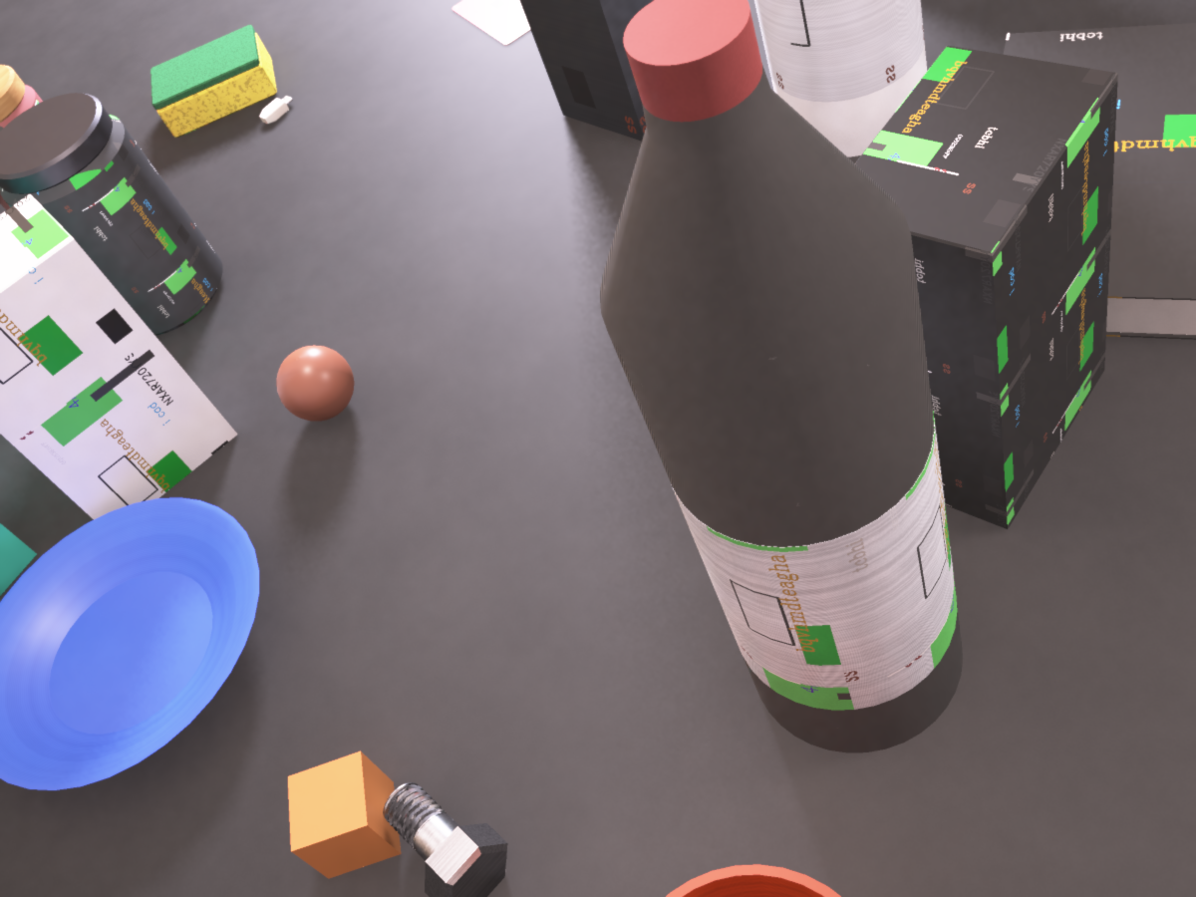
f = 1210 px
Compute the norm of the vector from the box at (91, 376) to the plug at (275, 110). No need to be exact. about 35 cm
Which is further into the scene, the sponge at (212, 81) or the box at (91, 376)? the sponge
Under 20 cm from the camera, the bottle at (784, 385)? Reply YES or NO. NO
